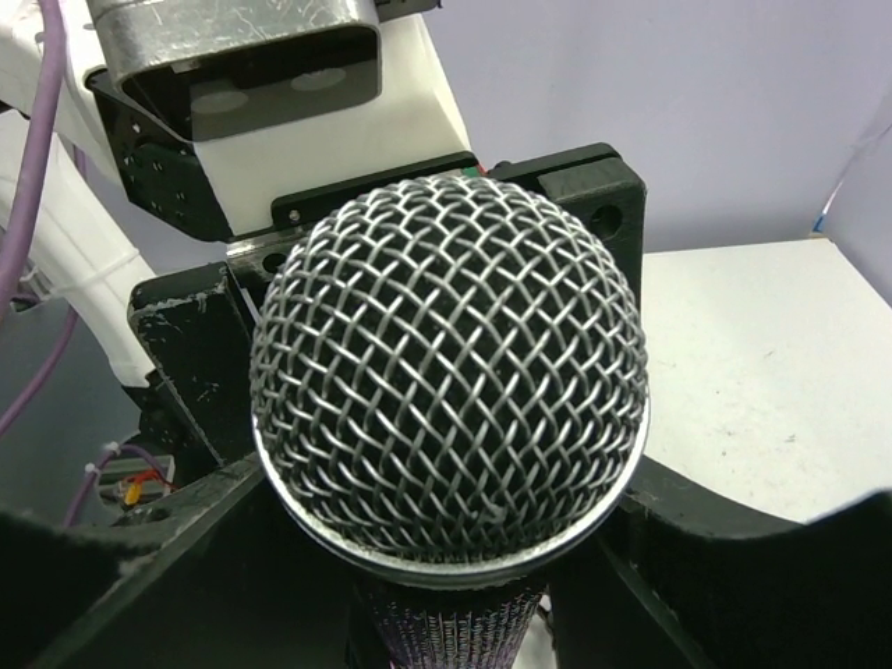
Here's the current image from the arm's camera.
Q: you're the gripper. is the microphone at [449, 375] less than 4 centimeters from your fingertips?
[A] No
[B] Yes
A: [A]
